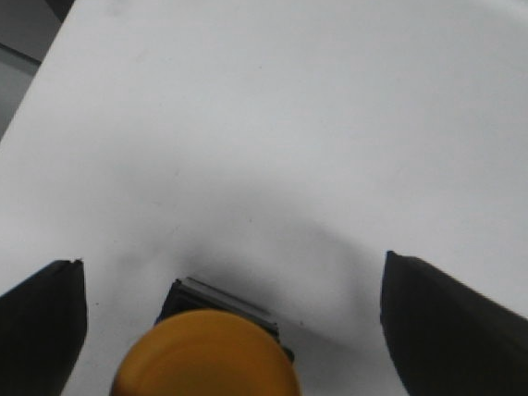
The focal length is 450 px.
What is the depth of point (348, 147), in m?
0.173
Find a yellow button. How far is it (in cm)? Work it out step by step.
Location: (206, 368)
Opposite edges: (119, 368), (292, 368)
Span in the image = 292 − 119 = 173 px
Physical span ≈ 3.4 cm
Distance = focal length × physical span / span in the image = 450 × 3.4 / 173 = 8.8 cm
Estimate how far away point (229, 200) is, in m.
0.169
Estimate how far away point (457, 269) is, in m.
0.168
